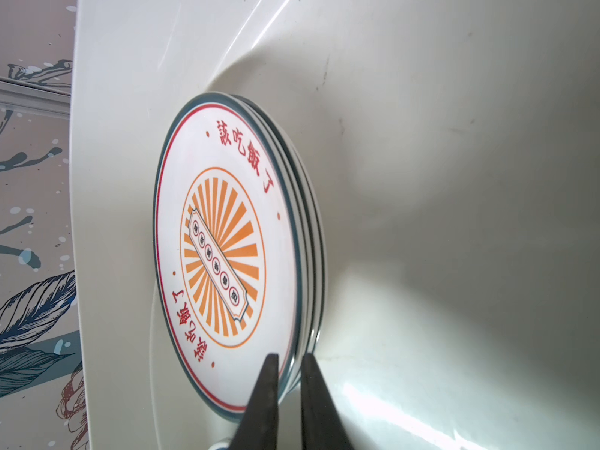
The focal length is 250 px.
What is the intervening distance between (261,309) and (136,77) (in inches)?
6.43

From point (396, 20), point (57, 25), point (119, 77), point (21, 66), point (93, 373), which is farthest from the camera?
point (21, 66)

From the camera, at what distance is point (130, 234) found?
225 millimetres

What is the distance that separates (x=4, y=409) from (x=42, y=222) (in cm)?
34.6

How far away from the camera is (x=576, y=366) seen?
0.076m

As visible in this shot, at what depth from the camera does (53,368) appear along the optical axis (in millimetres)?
522

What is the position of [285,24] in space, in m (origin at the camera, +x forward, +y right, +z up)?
(0.134, -0.008, 0.101)

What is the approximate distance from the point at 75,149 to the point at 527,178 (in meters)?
0.273

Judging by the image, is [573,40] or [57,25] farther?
[57,25]

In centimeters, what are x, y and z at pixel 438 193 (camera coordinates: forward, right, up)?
(9.5, 5.1, 1.1)

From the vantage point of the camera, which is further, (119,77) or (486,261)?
(119,77)

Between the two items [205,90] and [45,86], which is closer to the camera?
[205,90]

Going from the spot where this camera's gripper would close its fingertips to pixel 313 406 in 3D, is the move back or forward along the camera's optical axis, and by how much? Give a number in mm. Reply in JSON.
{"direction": "back", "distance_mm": 26}

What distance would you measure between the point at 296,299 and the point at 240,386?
0.288ft

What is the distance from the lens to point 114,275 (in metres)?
0.212

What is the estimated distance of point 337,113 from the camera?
12.1 centimetres

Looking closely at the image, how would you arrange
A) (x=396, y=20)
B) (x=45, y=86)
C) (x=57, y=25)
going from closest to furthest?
(x=396, y=20) < (x=57, y=25) < (x=45, y=86)

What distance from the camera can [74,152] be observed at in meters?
0.191

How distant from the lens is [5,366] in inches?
18.54

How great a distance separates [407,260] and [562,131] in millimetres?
57

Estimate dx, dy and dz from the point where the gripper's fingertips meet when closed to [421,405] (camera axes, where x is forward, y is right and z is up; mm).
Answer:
(11, 54, -20)

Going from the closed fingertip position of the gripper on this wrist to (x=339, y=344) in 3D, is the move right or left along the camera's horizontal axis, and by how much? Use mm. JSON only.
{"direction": "right", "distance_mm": 25}

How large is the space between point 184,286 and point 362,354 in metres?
0.143

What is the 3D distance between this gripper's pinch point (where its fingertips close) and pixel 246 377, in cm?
7.0

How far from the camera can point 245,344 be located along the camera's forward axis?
0.496ft

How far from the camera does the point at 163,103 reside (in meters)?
0.185

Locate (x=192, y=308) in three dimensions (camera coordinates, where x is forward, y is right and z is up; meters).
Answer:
(0.191, -0.083, -0.060)
